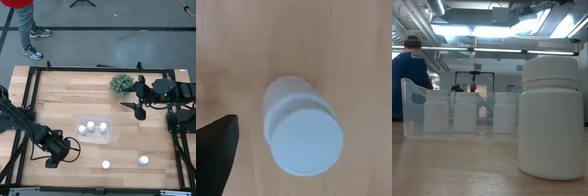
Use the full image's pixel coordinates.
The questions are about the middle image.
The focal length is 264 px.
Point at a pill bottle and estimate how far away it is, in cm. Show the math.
Pixel: (301, 126)
Opposite edges: (266, 140), (332, 110)
Span in the image = sqrt((332 - 266)^2 + (140 - 110)^2) = 72 px
True span: about 3.9 cm
Distance from the camera = focal length * true span / span in the image = 264 * 3.9 / 72 = 14.3 cm
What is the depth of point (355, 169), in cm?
22.5
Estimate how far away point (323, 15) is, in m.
0.195
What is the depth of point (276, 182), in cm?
21.5
